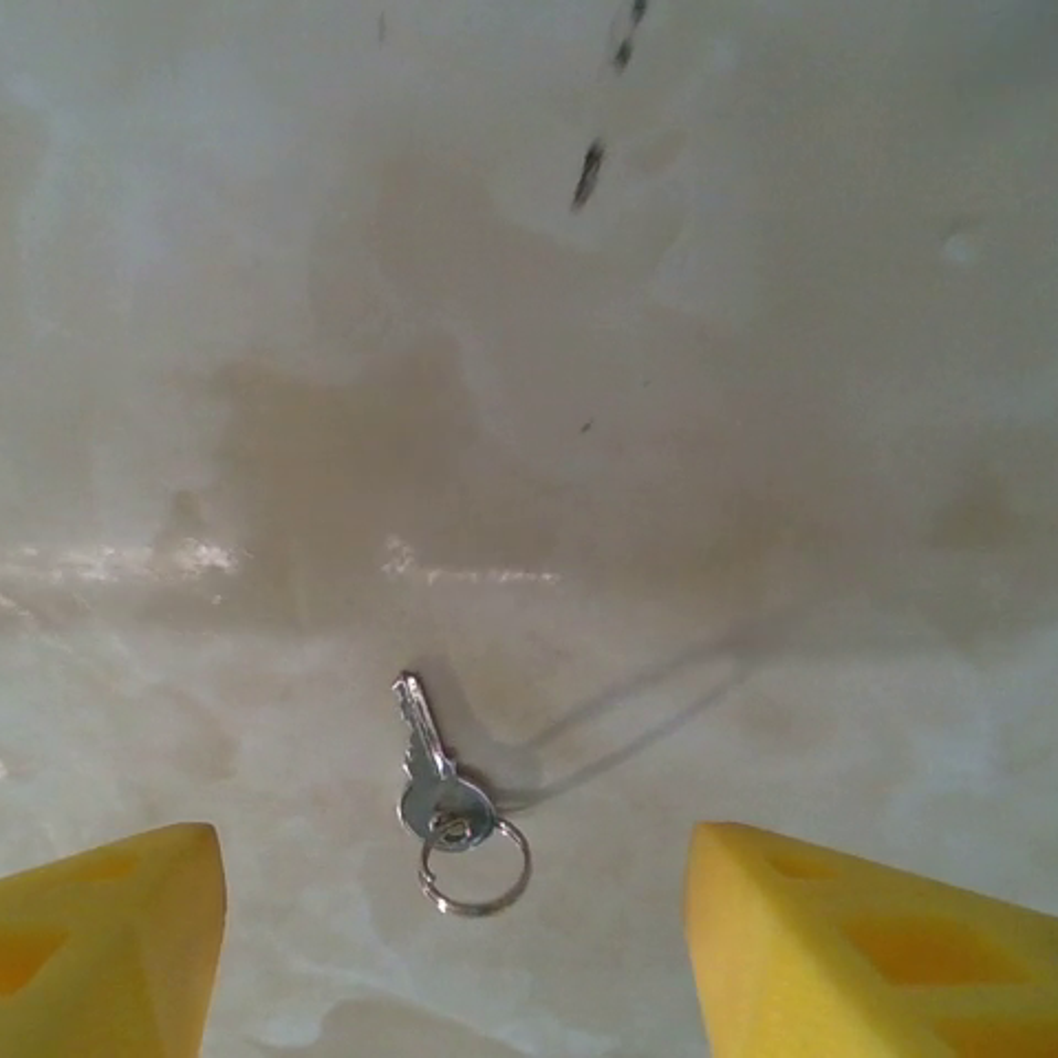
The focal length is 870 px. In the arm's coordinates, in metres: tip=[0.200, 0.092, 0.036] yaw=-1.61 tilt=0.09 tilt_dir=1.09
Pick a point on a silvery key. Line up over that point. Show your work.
Silvery key: at (435, 772)
Spot straight below the gripper: (471, 711)
Error right in the picture ≈ -0.005 m
Error up in the picture ≈ -0.010 m
Picture right, in the arm's axes = (cos(yaw), sin(yaw)) = (cos(-1.61), sin(-1.61)) = (-0.039, -0.999)
Picture up, in the arm's axes = (-sin(yaw), cos(yaw)) = (0.999, -0.039)
Move = error right × picture right + error up × picture up = -0.005 × (-0.039, -0.999) + (-0.010) × (0.999, -0.039) = (-0.010, 0.005) m
Goal = tip + move = (0.200, 0.092) + (-0.010, 0.005) = (0.190, 0.097) m
Length of the move = √((-0.010)² + 0.005²) = 0.011 m
Lined up before moving (within 0.02 m)? 0.011 < 0.02, so yes
